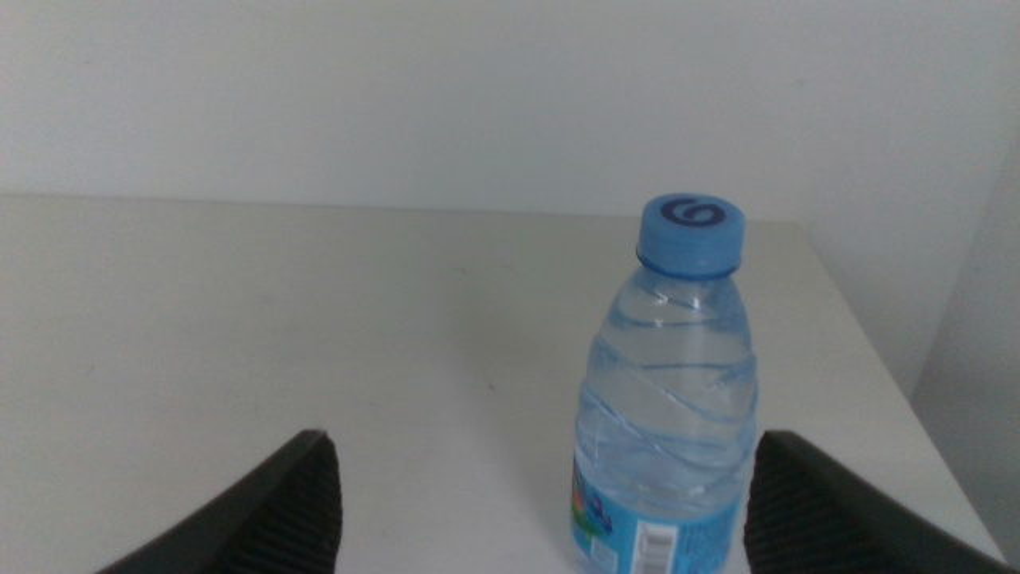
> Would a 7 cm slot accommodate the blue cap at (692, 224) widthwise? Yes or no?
yes
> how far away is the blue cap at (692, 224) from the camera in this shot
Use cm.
Around 21 cm.
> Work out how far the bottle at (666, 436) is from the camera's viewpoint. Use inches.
Somewhere near 9 in.
